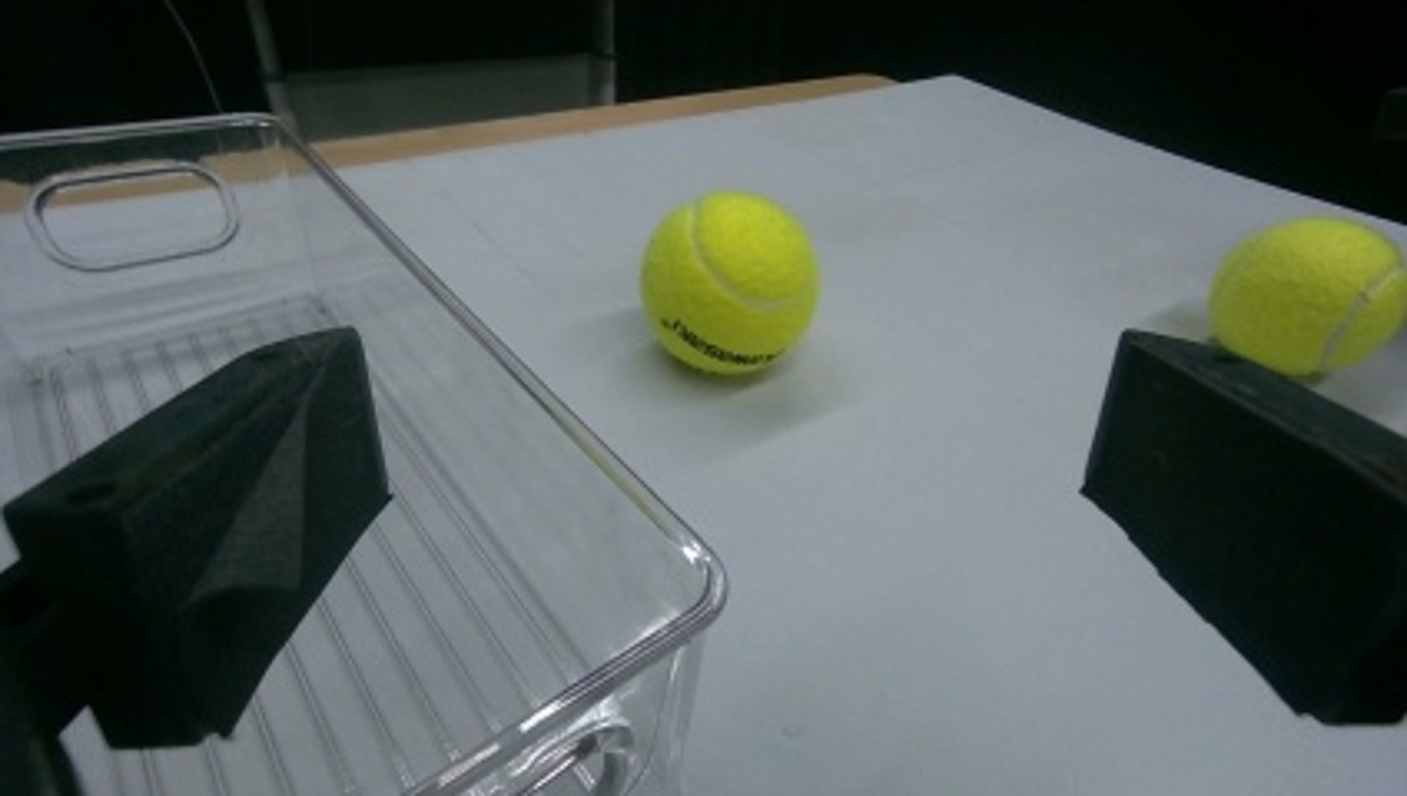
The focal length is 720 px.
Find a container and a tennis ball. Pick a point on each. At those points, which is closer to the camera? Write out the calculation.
Container: pixel (486, 668), depth ≈ 17.5 cm
Tennis ball: pixel (731, 273), depth ≈ 24.3 cm
Compare the depths: 17.5 < 24.3
Closer to the camera: container
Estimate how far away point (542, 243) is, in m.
0.35
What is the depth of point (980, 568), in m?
0.22
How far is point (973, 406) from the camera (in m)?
0.28
